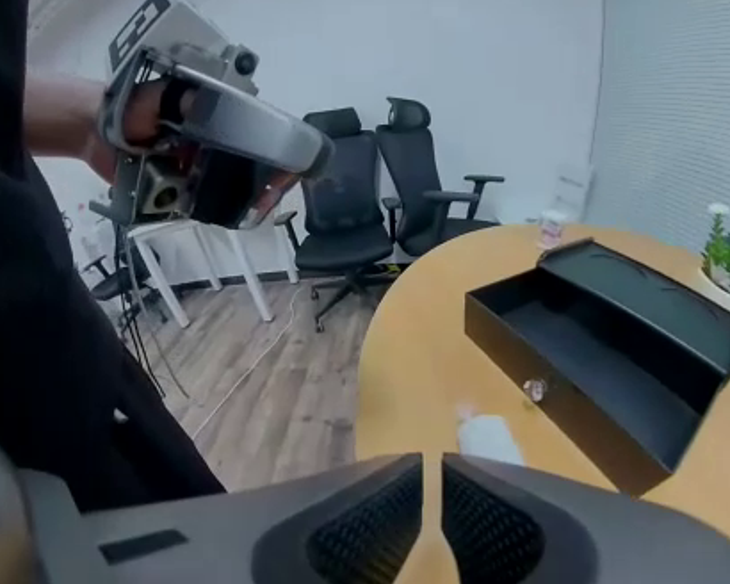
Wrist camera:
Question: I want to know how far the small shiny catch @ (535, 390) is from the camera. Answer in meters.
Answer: The camera is 0.181 meters from the small shiny catch @ (535, 390).

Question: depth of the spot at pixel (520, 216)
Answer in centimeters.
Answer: Estimated at 158.2 centimeters.

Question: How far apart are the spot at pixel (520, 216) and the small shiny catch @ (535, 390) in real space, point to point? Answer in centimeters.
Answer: I get 176.4 centimeters.

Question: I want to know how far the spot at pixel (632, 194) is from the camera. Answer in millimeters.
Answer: Looks like 817 millimeters.

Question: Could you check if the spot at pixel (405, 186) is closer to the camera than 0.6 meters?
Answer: No

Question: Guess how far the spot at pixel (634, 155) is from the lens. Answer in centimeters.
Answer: Roughly 77.1 centimeters from the viewpoint.

